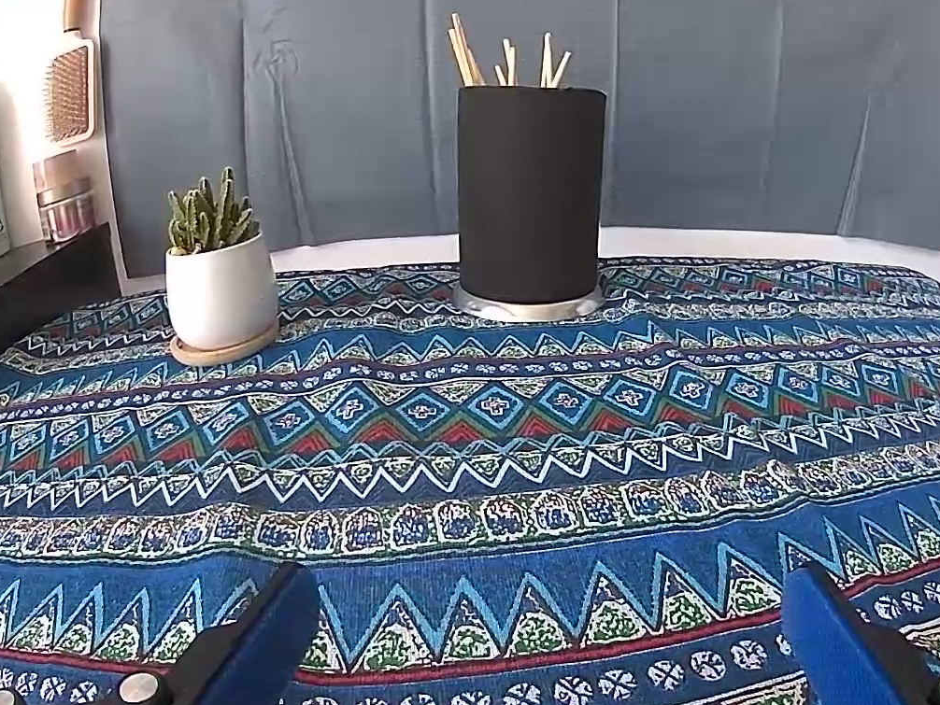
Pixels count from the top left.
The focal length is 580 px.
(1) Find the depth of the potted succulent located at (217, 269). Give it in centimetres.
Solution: 30.6 cm
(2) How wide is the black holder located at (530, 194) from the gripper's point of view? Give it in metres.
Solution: 0.100 m
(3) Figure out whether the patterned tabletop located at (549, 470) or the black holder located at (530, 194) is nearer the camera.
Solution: The patterned tabletop
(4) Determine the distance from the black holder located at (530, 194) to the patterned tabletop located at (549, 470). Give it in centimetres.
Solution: 20.5 cm
